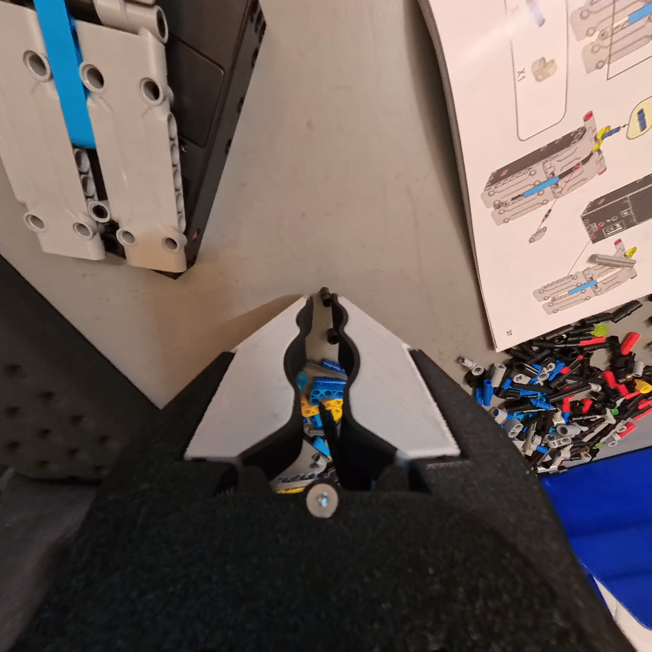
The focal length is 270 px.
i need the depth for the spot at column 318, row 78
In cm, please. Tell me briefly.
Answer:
Approximately 11.2 centimeters.
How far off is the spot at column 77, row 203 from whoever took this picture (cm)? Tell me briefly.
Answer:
Estimated at 10.1 centimeters.
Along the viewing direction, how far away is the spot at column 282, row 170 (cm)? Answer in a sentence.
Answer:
It's 12.8 centimeters away.
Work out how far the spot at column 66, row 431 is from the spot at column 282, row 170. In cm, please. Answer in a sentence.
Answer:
That's roughly 20.5 centimeters.
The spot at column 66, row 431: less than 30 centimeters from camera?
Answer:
yes
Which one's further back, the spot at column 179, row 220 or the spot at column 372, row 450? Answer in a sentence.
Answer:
That's the spot at column 179, row 220.
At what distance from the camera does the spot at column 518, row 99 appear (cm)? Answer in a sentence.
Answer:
It's roughly 10.7 centimeters from the lens.
